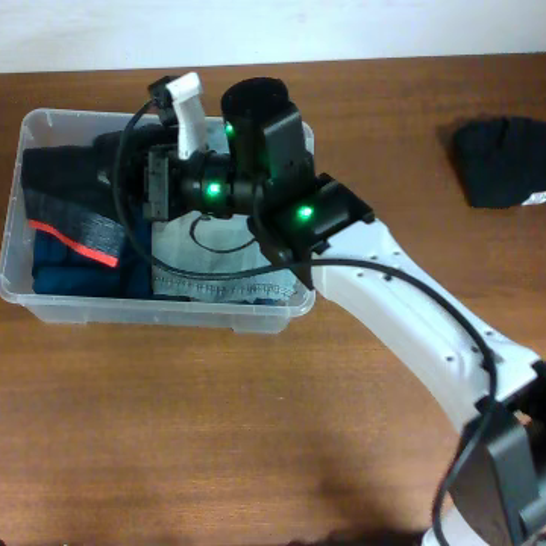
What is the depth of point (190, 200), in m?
0.651
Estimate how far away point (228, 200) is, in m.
0.643
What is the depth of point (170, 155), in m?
0.626
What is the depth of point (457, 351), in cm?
47.0
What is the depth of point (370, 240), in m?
0.541
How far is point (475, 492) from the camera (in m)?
0.468
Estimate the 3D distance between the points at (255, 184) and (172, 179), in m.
0.077
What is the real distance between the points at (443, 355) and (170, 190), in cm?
28.4
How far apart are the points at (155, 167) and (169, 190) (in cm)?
2.4
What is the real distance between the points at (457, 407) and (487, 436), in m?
0.042
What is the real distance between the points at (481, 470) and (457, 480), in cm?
4.6
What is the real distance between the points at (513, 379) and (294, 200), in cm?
23.7
